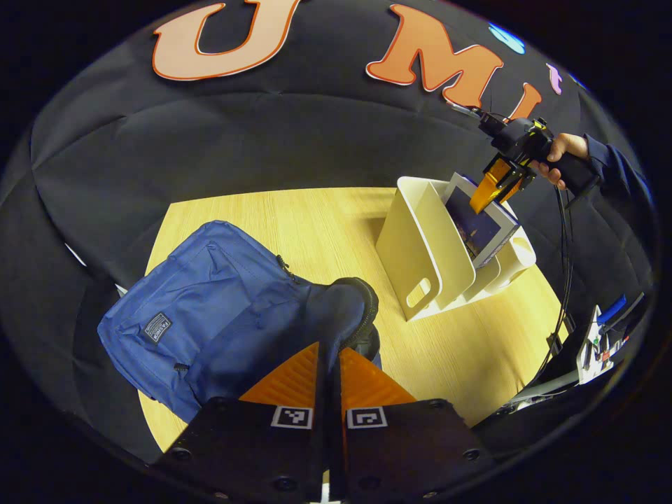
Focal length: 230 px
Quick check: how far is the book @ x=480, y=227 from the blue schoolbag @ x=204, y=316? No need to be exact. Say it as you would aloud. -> forty-seven centimetres
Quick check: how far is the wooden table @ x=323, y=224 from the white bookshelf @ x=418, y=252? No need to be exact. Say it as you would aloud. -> twenty-six centimetres
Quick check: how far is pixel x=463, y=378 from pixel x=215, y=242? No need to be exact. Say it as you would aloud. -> fifty-five centimetres
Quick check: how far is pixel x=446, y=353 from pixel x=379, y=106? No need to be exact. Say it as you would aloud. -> sixty-two centimetres
